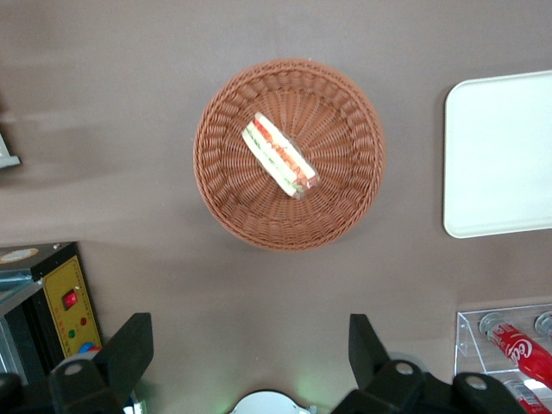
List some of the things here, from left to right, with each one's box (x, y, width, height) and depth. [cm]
1. brown wicker basket: [194, 60, 191, 191]; 53.9 cm
2. wrapped sandwich: [242, 113, 77, 86]; 47.6 cm
3. white tray: [443, 71, 109, 167]; 57.1 cm
4. clear plastic container: [455, 304, 97, 106]; 66.4 cm
5. red Coca-Cola bottle: [480, 312, 72, 77]; 51.8 cm

